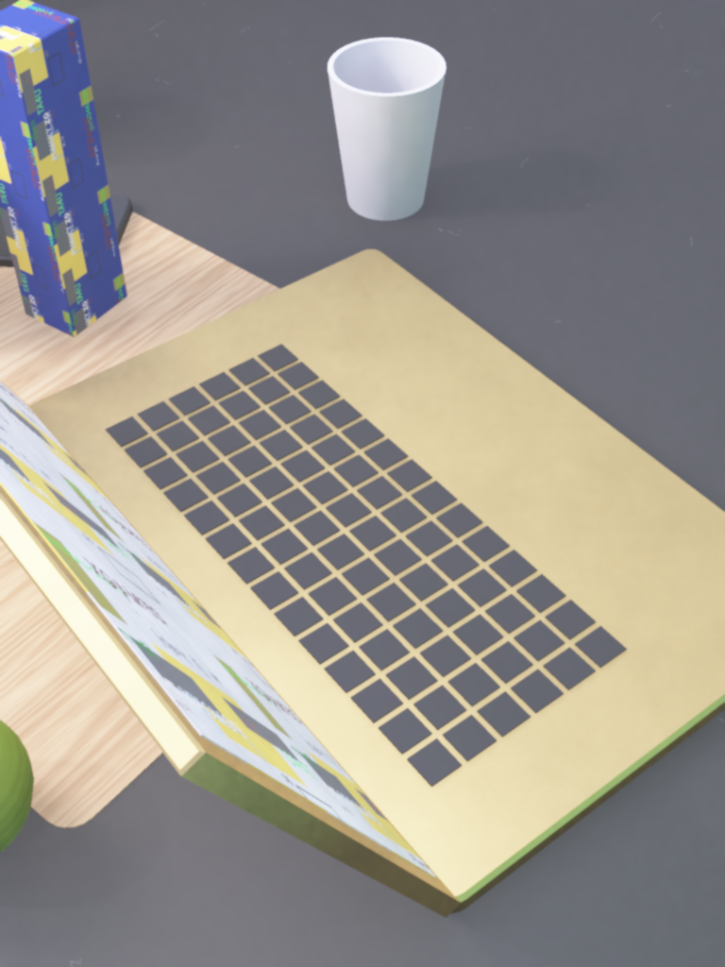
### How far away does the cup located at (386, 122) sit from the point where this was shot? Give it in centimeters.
74.8 cm

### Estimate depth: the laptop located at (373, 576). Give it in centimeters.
58.6 cm

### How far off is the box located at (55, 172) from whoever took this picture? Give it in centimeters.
65.8 cm

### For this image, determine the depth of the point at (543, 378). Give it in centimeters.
68.3 cm

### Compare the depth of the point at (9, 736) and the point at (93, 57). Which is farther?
the point at (93, 57)

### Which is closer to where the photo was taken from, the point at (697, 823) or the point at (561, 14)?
the point at (697, 823)

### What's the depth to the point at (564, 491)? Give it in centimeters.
62.4 cm

